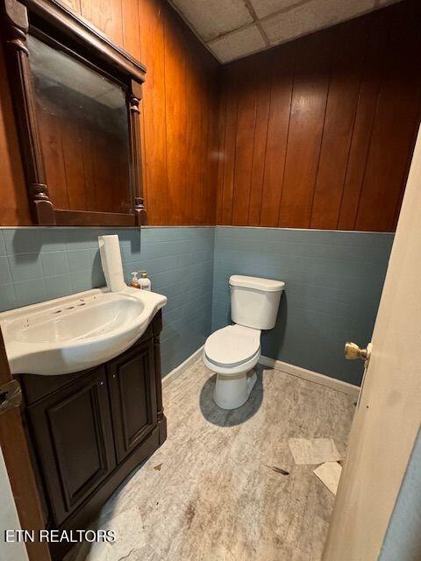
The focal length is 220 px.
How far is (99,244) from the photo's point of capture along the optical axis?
110 cm

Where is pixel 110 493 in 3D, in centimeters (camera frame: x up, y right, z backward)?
(-98, -46, -103)

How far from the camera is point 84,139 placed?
3.51 ft

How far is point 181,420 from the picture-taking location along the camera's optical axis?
4.76ft

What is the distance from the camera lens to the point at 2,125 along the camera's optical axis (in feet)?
2.55

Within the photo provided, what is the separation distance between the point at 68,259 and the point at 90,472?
2.92 feet

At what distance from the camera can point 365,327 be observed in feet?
5.18

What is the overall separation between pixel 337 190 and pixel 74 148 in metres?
1.59

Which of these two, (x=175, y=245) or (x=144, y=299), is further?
(x=175, y=245)

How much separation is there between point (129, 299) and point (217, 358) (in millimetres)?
646

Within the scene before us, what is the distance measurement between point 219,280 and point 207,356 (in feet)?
2.81

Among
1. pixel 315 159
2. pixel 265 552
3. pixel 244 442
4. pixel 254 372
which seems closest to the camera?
pixel 265 552

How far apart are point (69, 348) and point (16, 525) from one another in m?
0.35

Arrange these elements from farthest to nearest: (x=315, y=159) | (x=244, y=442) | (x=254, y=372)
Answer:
(x=254, y=372)
(x=315, y=159)
(x=244, y=442)

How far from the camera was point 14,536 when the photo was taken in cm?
44

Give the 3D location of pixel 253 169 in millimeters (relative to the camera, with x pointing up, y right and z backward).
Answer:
(886, 340, -1776)

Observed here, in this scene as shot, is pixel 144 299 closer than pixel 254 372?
Yes

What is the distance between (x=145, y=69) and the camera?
46.2 inches

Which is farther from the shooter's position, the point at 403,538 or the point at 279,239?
the point at 279,239

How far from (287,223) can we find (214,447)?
158cm

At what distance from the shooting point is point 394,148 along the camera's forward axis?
1.35 metres

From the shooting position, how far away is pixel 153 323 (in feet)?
3.59

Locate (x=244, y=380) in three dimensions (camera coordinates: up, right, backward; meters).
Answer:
(-0.69, 0.23, -1.53)
